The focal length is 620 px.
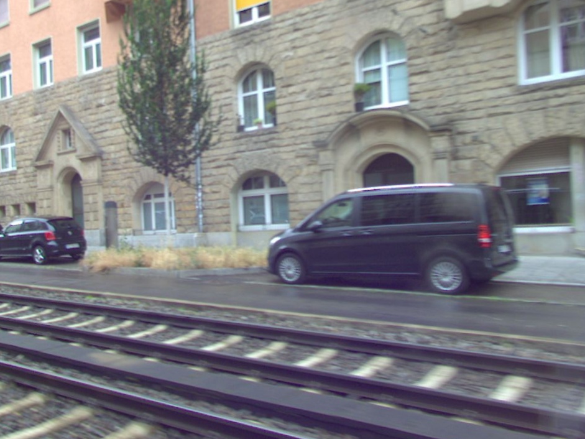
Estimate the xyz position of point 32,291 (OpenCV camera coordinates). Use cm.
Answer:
(-504, 135, 1143)

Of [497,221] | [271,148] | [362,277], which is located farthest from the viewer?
[271,148]

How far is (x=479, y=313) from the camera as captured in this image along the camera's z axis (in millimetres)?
9229

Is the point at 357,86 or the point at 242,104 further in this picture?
the point at 242,104

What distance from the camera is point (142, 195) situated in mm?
22306

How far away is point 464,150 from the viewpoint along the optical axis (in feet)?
51.8

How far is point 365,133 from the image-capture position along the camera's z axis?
1718 centimetres

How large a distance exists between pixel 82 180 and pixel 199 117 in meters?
8.70

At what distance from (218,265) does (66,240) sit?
20.2ft

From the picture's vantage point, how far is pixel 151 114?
54.4 feet

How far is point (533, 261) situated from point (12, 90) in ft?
82.2

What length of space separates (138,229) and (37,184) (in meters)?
5.87

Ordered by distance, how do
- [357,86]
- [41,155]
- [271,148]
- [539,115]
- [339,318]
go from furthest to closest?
1. [41,155]
2. [271,148]
3. [357,86]
4. [539,115]
5. [339,318]

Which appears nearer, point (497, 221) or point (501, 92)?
point (497, 221)

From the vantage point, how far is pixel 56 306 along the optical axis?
998 centimetres

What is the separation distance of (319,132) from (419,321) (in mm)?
10008

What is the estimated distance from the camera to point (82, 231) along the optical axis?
19.1 m

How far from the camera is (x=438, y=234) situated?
1123cm

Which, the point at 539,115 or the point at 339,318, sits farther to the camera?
the point at 539,115

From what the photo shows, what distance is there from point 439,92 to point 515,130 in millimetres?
2029

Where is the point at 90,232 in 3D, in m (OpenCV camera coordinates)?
(-7.77, 0.48, 23.07)

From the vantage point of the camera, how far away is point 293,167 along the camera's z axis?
18417 mm

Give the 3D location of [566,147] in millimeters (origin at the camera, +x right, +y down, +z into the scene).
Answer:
(6101, -1580, 15140)
